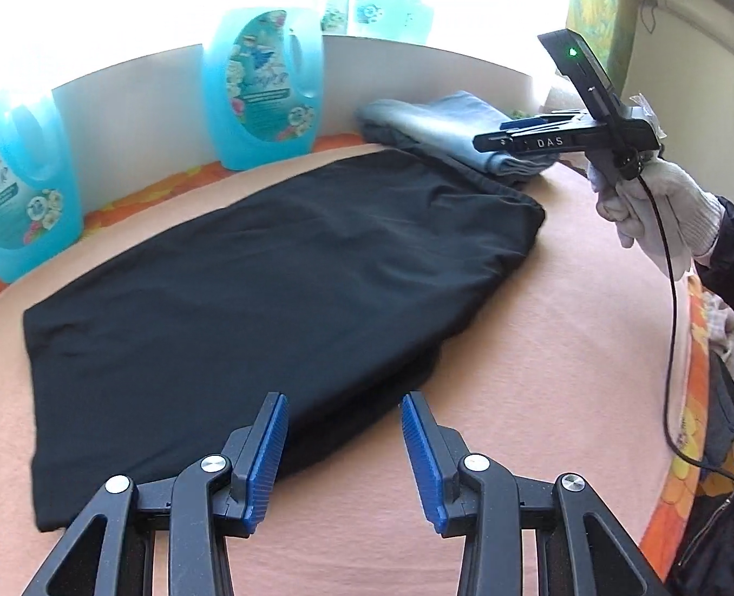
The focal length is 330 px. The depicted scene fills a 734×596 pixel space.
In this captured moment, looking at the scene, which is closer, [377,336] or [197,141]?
[377,336]

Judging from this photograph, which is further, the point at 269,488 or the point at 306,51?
the point at 306,51

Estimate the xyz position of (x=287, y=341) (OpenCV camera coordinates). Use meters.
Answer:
(-0.048, 0.026, 0.195)

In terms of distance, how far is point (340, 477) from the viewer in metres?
0.144

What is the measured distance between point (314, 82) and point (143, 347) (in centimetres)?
38.9

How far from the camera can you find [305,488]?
0.451 feet

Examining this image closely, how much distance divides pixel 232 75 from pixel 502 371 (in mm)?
398

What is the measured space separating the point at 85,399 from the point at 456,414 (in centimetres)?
22.6

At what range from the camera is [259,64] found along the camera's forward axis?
304 millimetres

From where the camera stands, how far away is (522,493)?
0.223 feet

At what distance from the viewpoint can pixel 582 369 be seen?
20.4 centimetres

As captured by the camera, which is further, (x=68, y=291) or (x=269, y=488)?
(x=68, y=291)

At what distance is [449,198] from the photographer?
13.87 inches

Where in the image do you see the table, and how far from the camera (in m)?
[541, 366], 0.203 m

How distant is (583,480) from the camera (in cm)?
6.3

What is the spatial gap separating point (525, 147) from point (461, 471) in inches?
9.83

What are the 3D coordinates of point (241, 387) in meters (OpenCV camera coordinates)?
(-0.069, 0.049, 0.170)

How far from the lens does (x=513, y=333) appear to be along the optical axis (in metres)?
0.224
